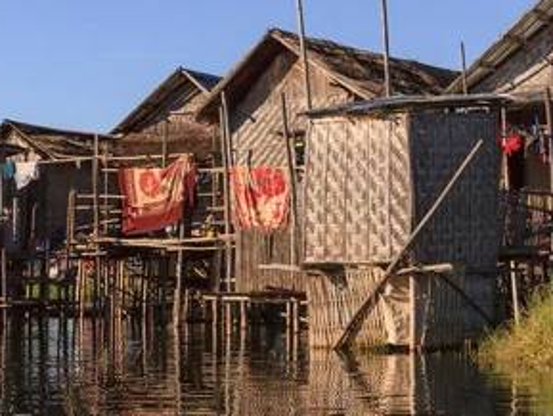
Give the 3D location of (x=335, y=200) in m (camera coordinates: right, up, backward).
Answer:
(0.78, 0.10, -16.41)

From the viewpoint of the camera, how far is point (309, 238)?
54.5 feet

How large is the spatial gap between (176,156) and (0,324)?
528 centimetres

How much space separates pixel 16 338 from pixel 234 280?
4162mm

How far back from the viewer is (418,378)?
12640 millimetres

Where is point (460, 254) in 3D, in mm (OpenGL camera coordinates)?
(2344, -586, -15972)

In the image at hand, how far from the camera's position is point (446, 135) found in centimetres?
1598

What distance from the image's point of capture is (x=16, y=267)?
27391 millimetres

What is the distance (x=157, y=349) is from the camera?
18777 millimetres

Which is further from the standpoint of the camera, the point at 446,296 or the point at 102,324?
the point at 102,324

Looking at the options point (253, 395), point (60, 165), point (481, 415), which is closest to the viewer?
point (481, 415)

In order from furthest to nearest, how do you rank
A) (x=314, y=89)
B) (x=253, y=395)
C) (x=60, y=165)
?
(x=60, y=165) > (x=314, y=89) > (x=253, y=395)

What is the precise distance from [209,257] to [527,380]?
45.0 feet

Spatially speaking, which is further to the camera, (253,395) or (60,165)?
(60,165)

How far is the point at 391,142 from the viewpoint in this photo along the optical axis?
15.8 metres

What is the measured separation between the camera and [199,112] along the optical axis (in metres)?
25.4

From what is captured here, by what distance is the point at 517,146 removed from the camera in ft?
63.0

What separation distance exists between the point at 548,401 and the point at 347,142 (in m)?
6.43

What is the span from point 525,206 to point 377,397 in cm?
721

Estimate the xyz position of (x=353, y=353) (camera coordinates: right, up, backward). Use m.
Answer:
(0.98, -1.86, -16.03)

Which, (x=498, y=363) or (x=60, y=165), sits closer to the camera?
(x=498, y=363)

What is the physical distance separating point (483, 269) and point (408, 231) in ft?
4.47

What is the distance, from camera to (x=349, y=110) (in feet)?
52.7
